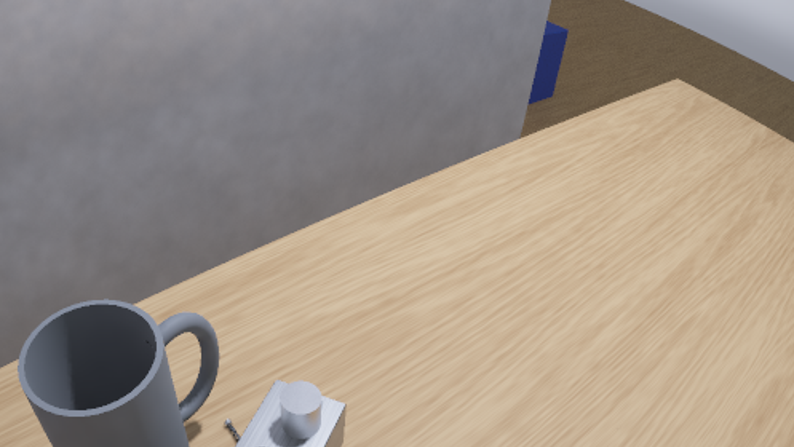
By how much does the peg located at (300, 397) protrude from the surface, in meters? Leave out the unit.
0.021
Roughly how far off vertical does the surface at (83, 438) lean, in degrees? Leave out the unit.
0
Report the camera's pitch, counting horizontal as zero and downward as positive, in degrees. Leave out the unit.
37
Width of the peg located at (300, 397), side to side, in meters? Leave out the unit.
0.020
